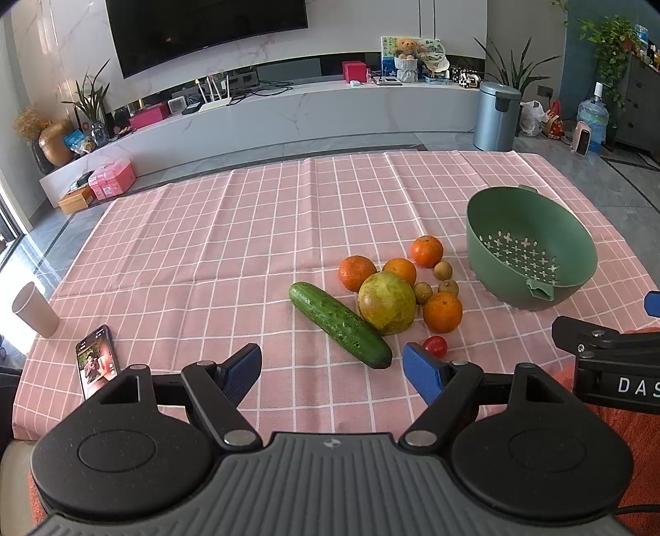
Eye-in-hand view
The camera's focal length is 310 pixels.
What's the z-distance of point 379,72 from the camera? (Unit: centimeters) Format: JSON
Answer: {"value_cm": 167.0}
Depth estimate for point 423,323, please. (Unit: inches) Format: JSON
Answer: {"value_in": 13.7}
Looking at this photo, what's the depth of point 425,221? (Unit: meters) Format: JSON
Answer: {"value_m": 0.477}
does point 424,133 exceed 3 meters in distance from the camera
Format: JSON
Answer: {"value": false}
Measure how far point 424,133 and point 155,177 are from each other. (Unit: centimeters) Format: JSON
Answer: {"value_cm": 172.5}
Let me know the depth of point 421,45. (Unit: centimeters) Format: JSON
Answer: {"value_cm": 146.9}
